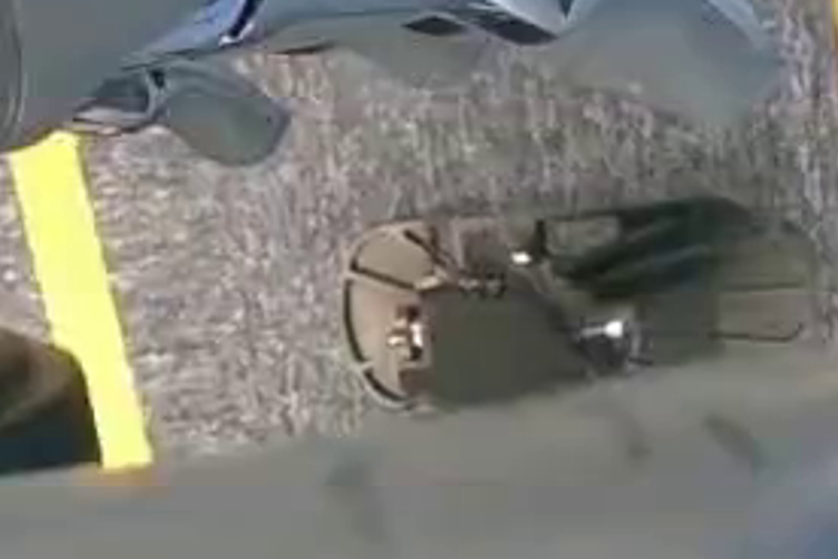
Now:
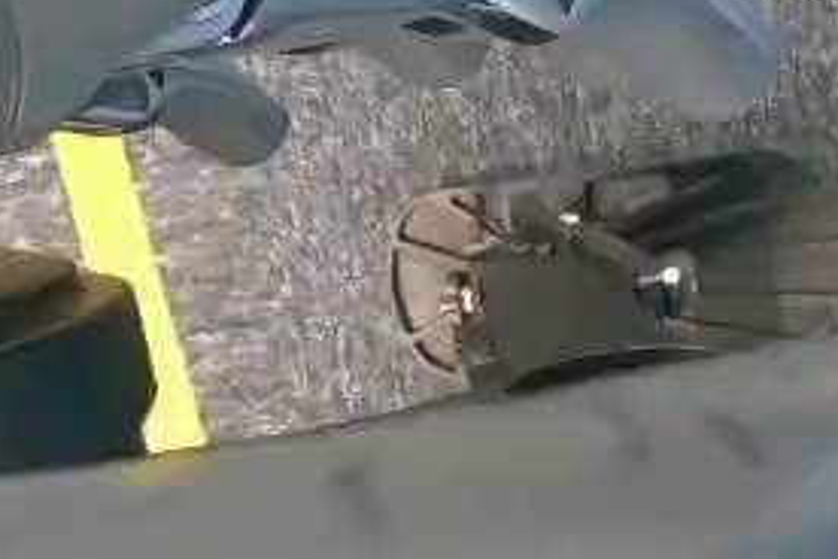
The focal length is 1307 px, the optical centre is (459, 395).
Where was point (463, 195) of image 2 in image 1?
[415, 229]
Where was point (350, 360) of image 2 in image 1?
[299, 384]
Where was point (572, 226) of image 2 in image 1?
[522, 265]
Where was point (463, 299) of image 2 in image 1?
[412, 333]
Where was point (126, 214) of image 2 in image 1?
[80, 233]
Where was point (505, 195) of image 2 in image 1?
[458, 231]
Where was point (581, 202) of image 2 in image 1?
[532, 240]
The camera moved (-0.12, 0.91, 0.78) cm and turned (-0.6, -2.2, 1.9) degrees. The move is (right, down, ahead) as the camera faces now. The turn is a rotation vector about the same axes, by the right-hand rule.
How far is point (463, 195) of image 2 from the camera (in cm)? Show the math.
In image 1: (415, 229)
Lens distortion: small
With the camera's turn undone = (415, 229) rotated by (0.6, 2.2, -1.9) degrees = (459, 216)
Shift in y = 216 - 195 = 21 px
Pixels from centre = 216 - 395 = -179 px
Depth = (focal length · move down - pixels from centre · move ahead) / shift = (1307 · 0.91 - (-179) · 0.78) / 21 = (1189.37 - (-139.62)) / 21 = 1328.99 / 21 = 63.3 cm
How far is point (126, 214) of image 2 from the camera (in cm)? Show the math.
In image 1: (80, 233)
Lens distortion: small
With the camera's turn undone = (80, 233) rotated by (0.6, 2.2, -1.9) degrees = (128, 233)
Shift in y = 233 - 214 = 19 px
Pixels from centre = 233 - 395 = -162 px
Depth = (focal length · move down - pixels from centre · move ahead) / shift = (1307 · 0.91 - (-162) · 0.78) / 19 = (1189.37 - (-126.36)) / 19 = 1315.73 / 19 = 69.2 cm
